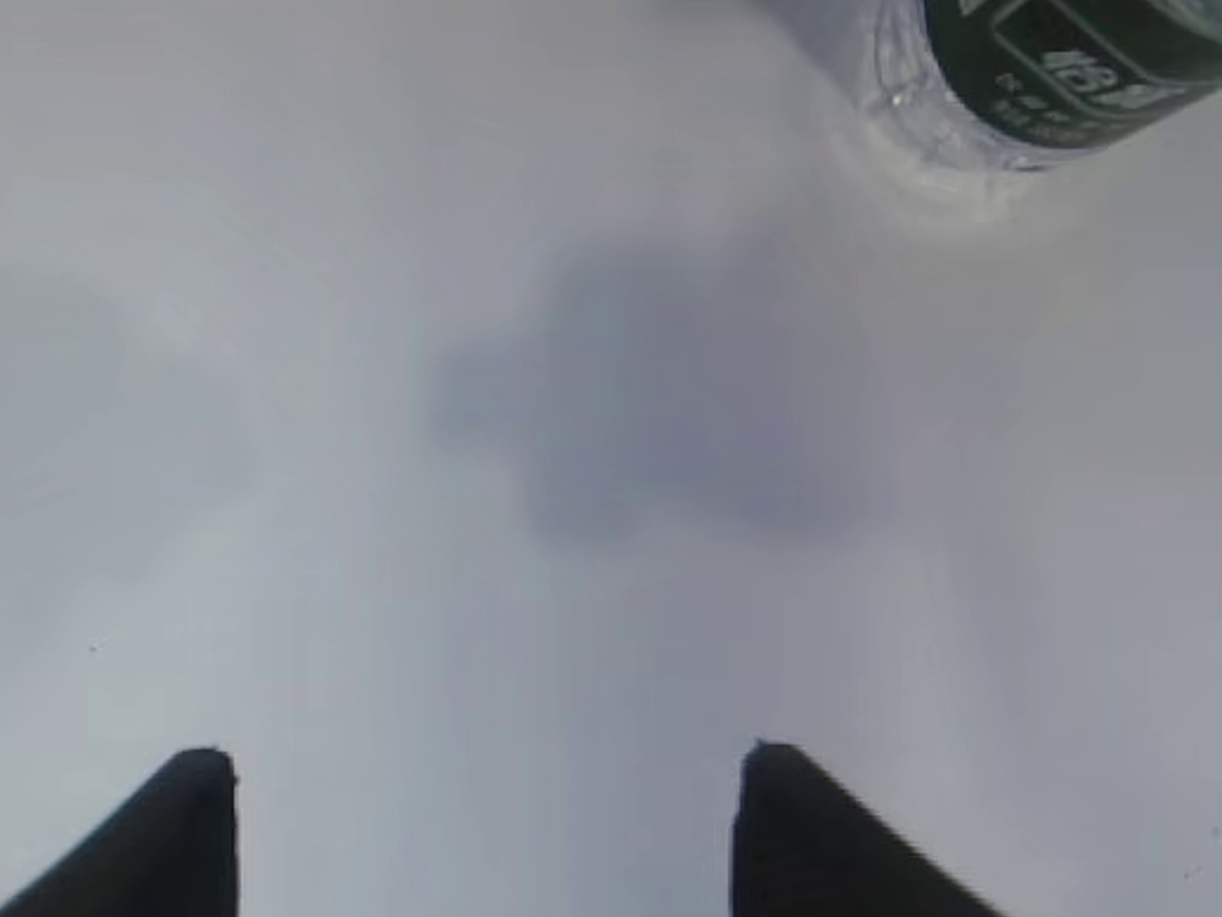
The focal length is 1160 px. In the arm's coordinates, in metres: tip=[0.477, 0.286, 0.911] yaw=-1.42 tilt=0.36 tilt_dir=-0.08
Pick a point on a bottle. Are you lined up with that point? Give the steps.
Bottle: pixel (998, 83)
Going straight down, the gripper lands at: (425, 658)
Error right in the picture: about 0.106 m
Error up in the picture: about 0.113 m
Picture right, in the arm's axes = (cos(yaw), sin(yaw)) = (cos(-1.42), sin(-1.42)) = (0.150, -0.989)
Picture up, in the arm's axes = (-sin(yaw), cos(yaw)) = (0.989, 0.150)
Move = error right * picture right + error up * picture up = 0.106 * (0.150, -0.989) + 0.113 * (0.989, 0.150) = (0.128, -0.088) m
Target = tip + move = (0.477, 0.286) + (0.128, -0.088) = (0.605, 0.198) m
Length of the move = sqrt(0.128^2 + (-0.088)^2) = 0.155 m
Lined up (within 0.02 m)? 0.155 >= 0.02, so no
